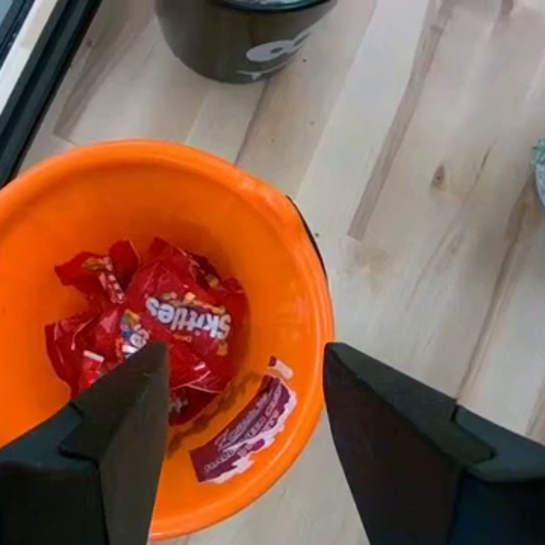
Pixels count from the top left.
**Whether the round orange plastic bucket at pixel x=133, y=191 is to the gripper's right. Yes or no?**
No

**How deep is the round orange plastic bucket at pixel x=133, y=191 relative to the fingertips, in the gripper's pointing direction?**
13.8 cm ahead.

